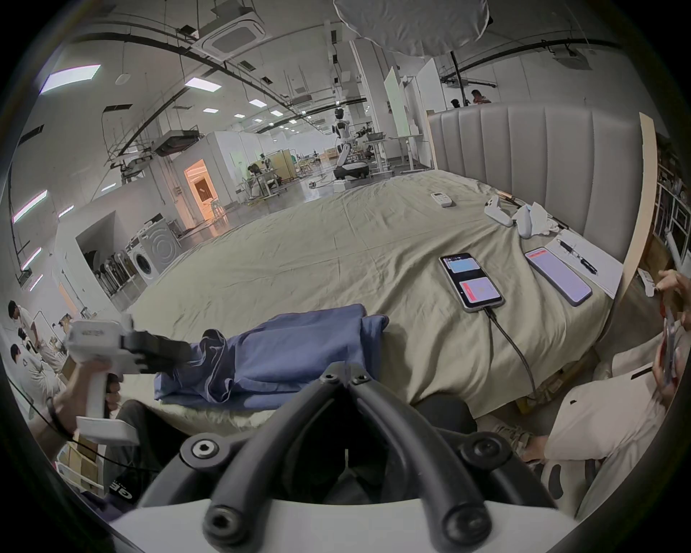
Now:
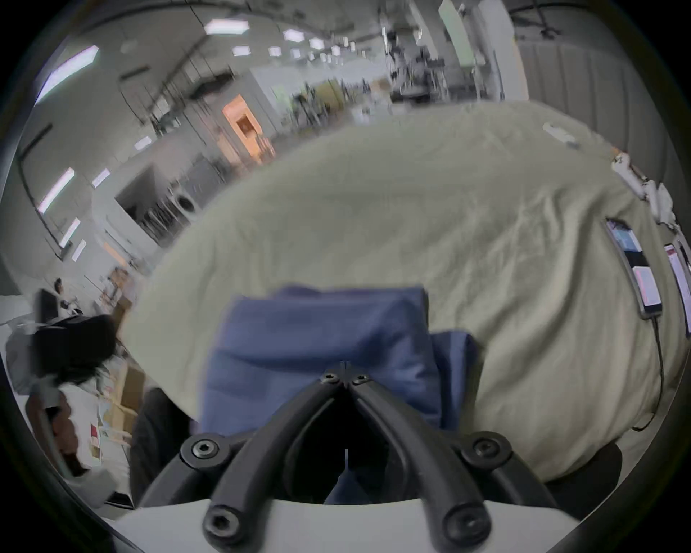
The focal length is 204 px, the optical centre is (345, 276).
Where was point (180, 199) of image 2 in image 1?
[138, 256]
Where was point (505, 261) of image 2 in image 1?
[346, 296]
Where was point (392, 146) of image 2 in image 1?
[308, 230]
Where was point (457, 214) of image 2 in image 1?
[328, 275]
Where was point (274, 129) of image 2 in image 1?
[228, 197]
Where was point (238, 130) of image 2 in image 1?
[196, 193]
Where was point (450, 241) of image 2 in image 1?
[319, 290]
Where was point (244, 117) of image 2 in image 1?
[203, 181]
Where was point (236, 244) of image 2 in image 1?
[197, 299]
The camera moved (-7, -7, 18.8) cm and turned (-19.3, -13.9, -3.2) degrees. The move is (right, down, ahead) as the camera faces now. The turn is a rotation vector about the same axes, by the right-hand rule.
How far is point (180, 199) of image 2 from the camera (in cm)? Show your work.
Same point in image 1: (138, 256)
Lens distortion: too large to triangulate
Depth by eye ≈ 202.8 cm
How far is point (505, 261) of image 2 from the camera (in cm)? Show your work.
Same point in image 1: (346, 296)
Lens distortion: too large to triangulate
Depth by eye ≈ 16.7 cm
